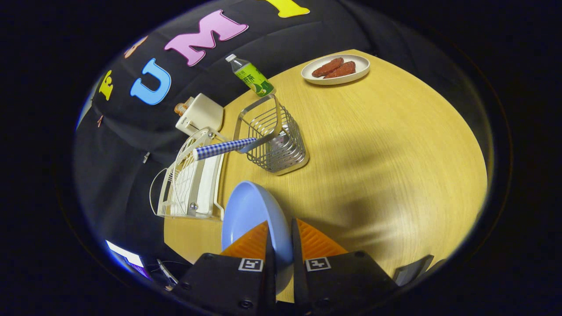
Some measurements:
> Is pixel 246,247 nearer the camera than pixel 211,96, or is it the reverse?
Pixel 246,247.
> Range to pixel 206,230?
11.1 inches.
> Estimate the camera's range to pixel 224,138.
15.0 inches.
